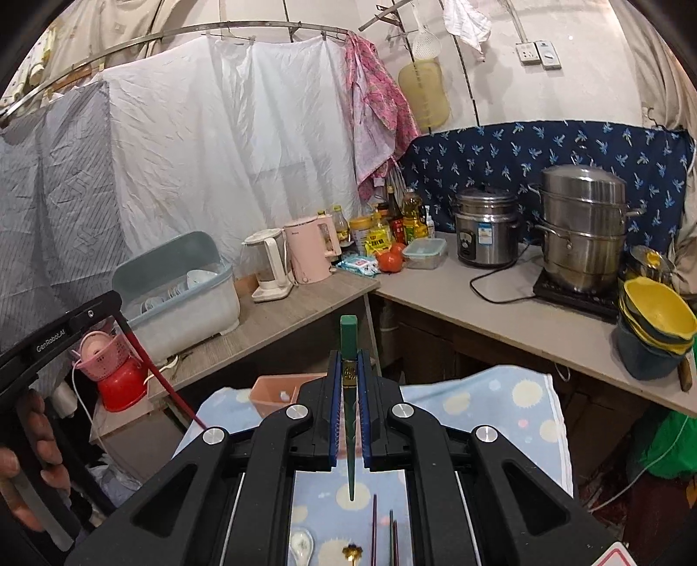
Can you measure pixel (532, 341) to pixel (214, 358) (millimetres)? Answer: Pixel (214, 358) lies at a distance from pixel (532, 341) of about 812 mm.
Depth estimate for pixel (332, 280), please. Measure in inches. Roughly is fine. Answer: Measured from the camera, pixel (332, 280) is 39 in away.
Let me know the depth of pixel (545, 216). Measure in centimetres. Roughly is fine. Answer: Seen from the camera, pixel (545, 216) lies at a depth of 58 cm.
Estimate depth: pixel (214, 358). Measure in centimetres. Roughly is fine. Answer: The range from the camera to pixel (214, 358) is 66 cm.
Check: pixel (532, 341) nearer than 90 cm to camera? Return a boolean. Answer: true
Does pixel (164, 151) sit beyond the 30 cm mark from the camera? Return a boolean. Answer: true
